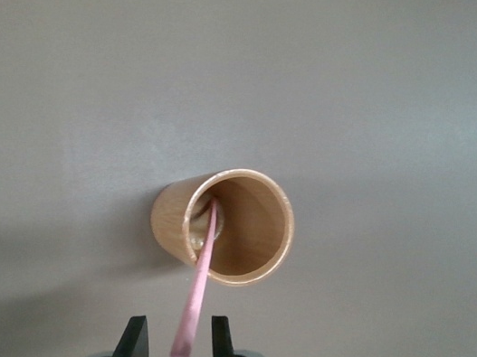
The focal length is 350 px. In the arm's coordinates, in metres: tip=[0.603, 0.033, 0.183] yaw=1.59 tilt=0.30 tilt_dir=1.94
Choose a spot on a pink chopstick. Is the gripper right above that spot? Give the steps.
Pink chopstick: pixel (185, 337)
Spot straight below the gripper: (179, 334)
Gap right in the picture ≈ 0.000 m
Gap up in the picture ≈ 0.003 m
Picture right, in the arm's axes = (cos(yaw), sin(yaw)) = (cos(1.59), sin(1.59)) = (-0.019, 1.000)
Picture up, in the arm's axes = (-sin(yaw), cos(yaw)) = (-1.000, -0.019)
Move = gap right · picture right + gap up · picture up = 0.000 · (-0.019, 1.000) + 0.003 · (-1.000, -0.019) = (-0.003, 0.000) m
New position = tip + move = (0.603, 0.033) + (-0.003, 0.000) = (0.600, 0.033) m
Distance to move = √((-0.003)² + 0.000²) = 0.003 m
Lined up (within 0.02 m)? 0.003 < 0.02, so yes
